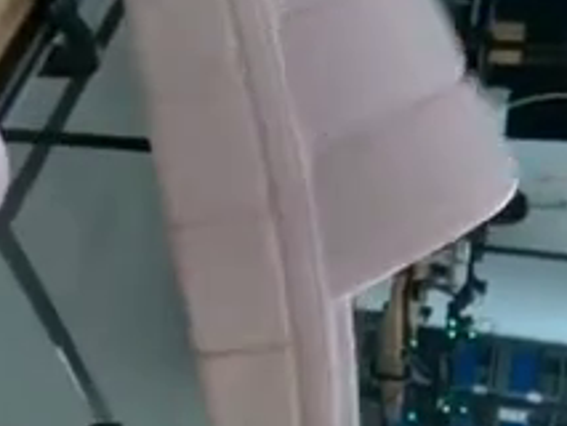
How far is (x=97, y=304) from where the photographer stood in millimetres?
2744

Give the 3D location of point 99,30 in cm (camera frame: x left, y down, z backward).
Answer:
(15.0, -14.6, -71.9)

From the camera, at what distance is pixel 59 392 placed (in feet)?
8.36

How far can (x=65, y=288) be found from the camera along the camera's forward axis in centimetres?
252.8

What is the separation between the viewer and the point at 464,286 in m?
3.84

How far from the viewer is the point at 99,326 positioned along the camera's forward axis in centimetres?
277.6

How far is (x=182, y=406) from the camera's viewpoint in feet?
11.51

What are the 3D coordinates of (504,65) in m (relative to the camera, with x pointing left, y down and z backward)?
(-1.100, -0.729, -4.553)

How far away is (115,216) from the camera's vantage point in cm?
282.8

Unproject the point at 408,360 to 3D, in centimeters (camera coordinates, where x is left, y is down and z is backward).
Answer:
(-51.1, 61.4, -359.6)

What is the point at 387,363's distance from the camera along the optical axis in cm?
350.6

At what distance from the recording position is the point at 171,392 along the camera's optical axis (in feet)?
11.17
